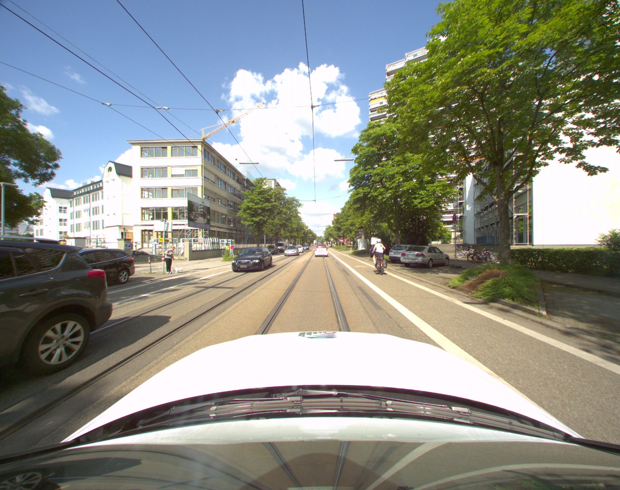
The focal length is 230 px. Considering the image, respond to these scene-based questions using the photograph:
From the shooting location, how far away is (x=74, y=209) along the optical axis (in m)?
73.1

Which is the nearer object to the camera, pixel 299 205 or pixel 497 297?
pixel 497 297

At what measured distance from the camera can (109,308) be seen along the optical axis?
358cm

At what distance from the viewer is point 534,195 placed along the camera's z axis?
15.2 m

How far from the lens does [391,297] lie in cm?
658

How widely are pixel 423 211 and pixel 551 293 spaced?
1669 cm

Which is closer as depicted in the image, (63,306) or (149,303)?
(63,306)

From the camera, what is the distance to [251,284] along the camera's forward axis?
9145 millimetres

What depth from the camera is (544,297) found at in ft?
21.8

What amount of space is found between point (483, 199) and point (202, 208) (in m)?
26.5

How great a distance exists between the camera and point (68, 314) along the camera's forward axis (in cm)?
302

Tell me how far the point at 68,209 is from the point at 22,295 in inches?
4218

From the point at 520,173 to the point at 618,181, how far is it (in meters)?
11.0

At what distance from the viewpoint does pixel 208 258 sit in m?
26.2

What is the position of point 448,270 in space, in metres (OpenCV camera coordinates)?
(7.74, 1.53, 13.38)

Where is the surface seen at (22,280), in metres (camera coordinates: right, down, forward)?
(-3.21, 0.40, 2.55)

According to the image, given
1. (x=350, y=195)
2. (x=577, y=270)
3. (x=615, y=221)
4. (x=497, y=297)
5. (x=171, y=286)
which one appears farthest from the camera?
(x=350, y=195)

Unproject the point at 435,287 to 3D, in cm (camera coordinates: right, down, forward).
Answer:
(435, 156, 832)

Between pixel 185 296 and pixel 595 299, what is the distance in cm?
1181

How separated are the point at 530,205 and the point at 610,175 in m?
3.66

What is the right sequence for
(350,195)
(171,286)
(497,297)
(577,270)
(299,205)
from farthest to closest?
(299,205)
(350,195)
(577,270)
(171,286)
(497,297)

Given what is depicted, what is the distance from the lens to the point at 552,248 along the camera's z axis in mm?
13153

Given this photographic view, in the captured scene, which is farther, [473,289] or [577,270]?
[577,270]
